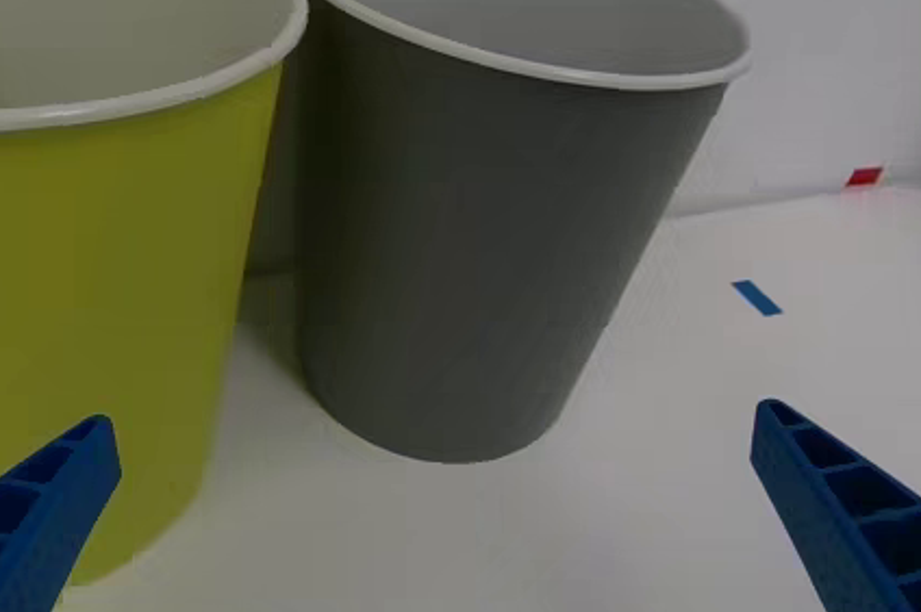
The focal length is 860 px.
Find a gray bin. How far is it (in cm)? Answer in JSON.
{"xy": [498, 231], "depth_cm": 34.1}
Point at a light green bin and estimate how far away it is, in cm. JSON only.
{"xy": [74, 209], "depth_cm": 22.9}
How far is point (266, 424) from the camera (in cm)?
43.0
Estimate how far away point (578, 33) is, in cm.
47.4
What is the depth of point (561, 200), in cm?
33.3
